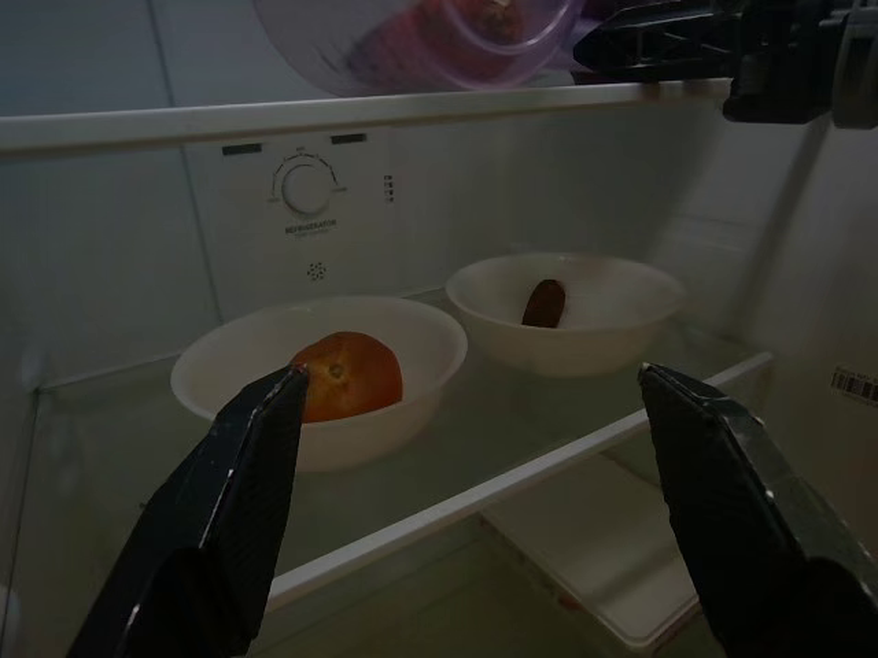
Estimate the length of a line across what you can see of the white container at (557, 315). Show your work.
Physical size ~ 13.3 cm
Endpoints: (460, 315), (671, 315)
Apparent size = 671 - 460 = 211 px
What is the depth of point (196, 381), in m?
0.307
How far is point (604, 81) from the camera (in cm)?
26.6
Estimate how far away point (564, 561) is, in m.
0.455
